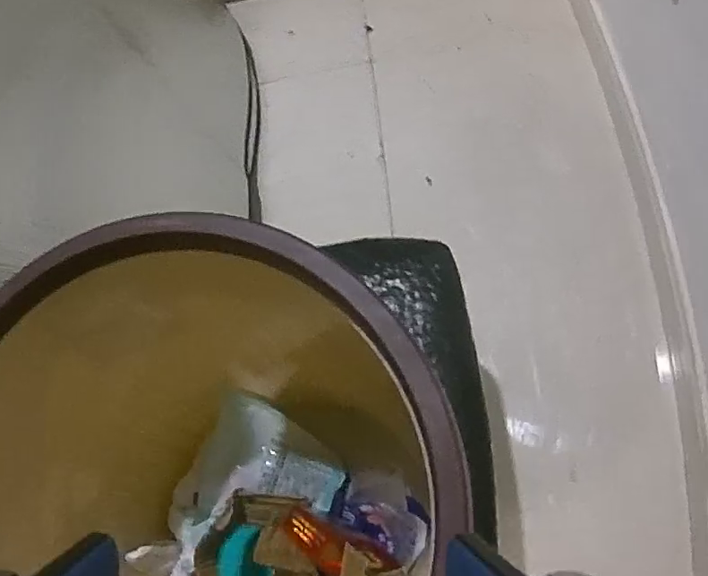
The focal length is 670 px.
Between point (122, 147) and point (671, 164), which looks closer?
point (122, 147)

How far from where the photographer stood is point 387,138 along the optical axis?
853 millimetres

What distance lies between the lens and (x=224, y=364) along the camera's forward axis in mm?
389

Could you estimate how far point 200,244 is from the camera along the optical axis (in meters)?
0.26

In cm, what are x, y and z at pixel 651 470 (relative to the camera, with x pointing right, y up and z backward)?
(32.9, -18.8, -65.7)

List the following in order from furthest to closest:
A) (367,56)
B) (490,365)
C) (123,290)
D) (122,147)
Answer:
(367,56) → (490,365) → (122,147) → (123,290)

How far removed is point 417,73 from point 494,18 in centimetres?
14.9

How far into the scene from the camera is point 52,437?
324 millimetres

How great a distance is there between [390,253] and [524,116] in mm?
415

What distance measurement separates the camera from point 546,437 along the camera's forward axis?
692mm

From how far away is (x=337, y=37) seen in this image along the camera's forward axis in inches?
36.54

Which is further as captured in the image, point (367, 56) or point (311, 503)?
point (367, 56)

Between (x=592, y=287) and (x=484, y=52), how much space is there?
0.36 metres

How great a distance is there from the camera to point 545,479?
67.7 cm

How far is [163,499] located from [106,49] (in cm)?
39.9

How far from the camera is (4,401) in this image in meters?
0.29

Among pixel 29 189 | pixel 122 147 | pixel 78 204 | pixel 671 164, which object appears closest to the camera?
pixel 29 189

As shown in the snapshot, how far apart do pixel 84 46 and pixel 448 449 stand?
1.591 feet

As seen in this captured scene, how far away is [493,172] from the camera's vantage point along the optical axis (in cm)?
80.9

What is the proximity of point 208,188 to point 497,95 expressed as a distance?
39.9cm

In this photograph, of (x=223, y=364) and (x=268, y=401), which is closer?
(x=223, y=364)

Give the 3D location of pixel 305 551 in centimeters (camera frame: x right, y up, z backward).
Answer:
(-2.8, -16.1, -38.5)

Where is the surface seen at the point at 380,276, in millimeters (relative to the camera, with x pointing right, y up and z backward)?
(20, 9, -504)
